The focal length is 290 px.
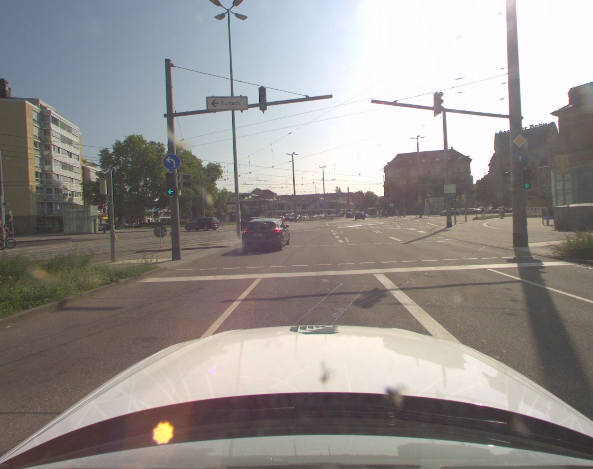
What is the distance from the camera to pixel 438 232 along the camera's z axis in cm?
2101

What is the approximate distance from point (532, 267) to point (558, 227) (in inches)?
502

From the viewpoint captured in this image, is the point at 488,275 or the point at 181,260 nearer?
the point at 488,275

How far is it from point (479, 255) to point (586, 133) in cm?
2963

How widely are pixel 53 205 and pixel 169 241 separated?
51.5 metres

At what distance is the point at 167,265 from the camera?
9803mm

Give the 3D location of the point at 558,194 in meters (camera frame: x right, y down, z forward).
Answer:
(21.28, -3.18, 22.69)

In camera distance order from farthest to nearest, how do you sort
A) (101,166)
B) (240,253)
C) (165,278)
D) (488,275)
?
(101,166), (240,253), (165,278), (488,275)

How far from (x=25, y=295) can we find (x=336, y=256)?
8173 mm

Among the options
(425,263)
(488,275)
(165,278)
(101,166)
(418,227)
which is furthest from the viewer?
(101,166)

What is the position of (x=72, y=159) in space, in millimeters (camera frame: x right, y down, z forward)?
(-48041, -16141, 64914)

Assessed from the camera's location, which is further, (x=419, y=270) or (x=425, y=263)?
(x=425, y=263)

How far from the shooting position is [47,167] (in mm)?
56583

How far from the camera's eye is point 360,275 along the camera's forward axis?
7173 millimetres

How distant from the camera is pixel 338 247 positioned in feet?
44.9

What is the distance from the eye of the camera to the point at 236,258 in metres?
11.2

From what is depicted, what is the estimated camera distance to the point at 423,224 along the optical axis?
31.2 metres

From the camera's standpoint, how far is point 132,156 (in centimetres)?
6335

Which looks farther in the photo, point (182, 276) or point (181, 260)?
point (181, 260)

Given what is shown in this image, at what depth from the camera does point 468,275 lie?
7.03 m

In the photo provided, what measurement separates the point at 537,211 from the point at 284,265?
1390 inches

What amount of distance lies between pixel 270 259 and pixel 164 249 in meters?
7.02

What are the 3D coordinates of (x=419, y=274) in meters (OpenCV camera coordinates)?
(3.10, 0.97, 7.34)
